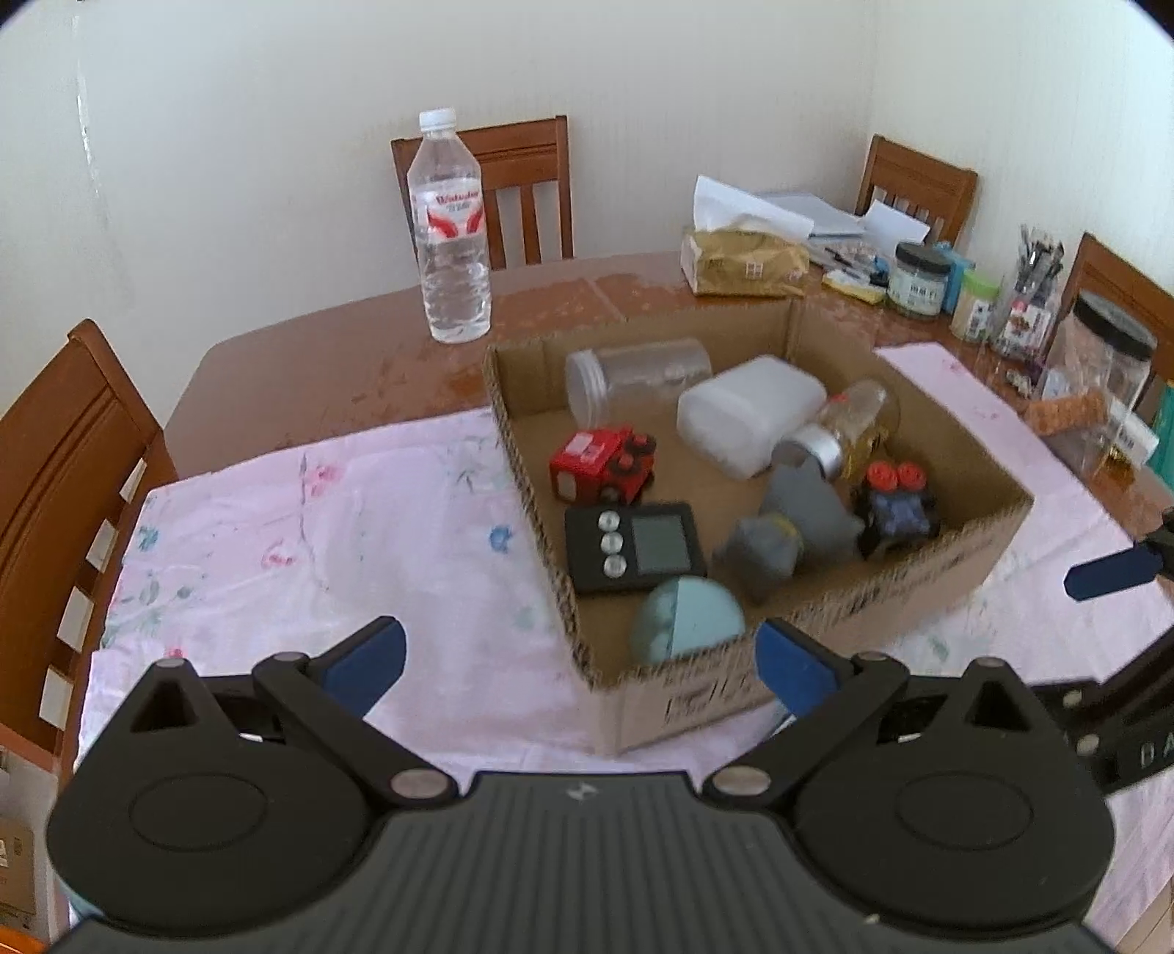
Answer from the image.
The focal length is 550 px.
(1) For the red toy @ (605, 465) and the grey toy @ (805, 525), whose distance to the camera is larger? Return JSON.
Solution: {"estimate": "red toy"}
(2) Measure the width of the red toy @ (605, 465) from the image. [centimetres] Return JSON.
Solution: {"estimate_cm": 5.9}
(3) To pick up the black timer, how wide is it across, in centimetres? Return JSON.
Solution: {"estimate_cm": 6.8}
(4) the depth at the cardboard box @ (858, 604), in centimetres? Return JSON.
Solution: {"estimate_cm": 19.5}
